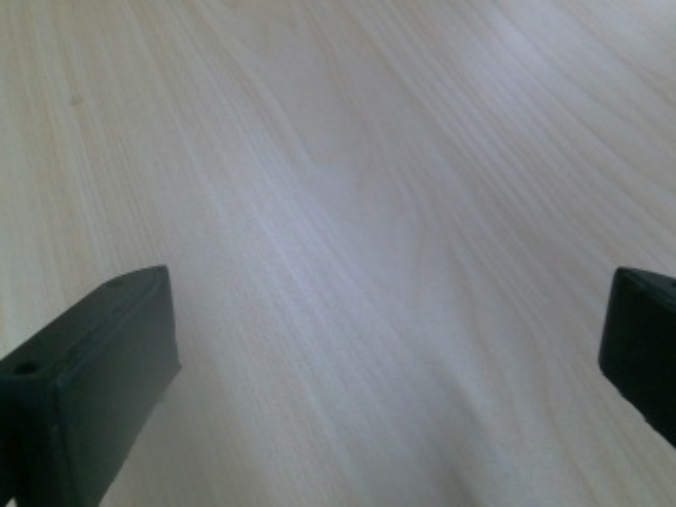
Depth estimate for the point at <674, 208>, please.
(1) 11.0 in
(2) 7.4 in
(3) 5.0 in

2

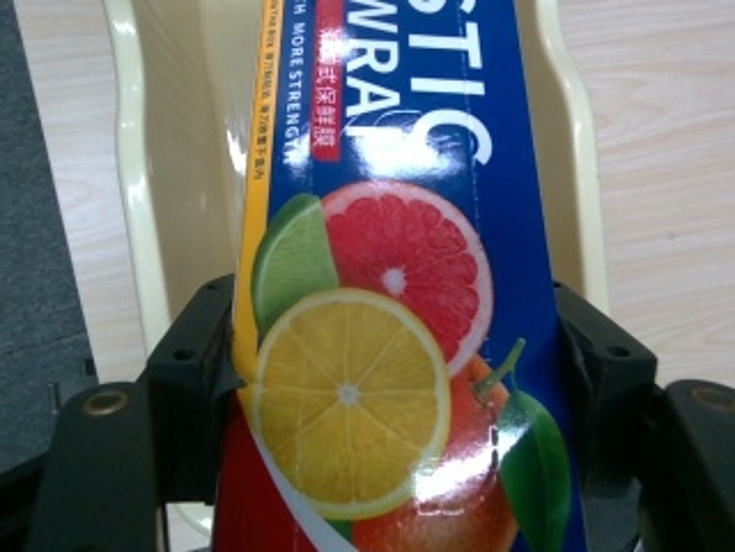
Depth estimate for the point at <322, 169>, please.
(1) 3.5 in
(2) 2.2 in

1

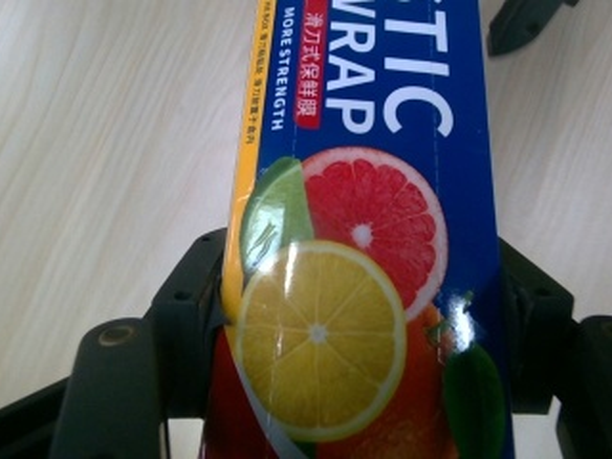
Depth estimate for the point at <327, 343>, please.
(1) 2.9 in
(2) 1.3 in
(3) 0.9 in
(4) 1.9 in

1

